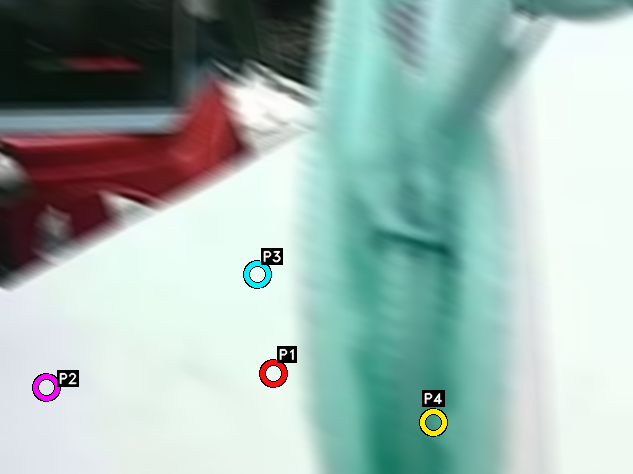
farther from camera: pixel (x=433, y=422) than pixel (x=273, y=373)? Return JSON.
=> {"answer": false}
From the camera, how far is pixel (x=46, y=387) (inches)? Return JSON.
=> {"answer_in": 16.9}
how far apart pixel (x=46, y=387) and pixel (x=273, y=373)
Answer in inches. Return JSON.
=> {"answer_in": 3.6}
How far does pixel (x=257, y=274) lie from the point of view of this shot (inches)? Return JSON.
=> {"answer_in": 18.2}
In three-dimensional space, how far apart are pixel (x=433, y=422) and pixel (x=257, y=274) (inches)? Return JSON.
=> {"answer_in": 14.2}
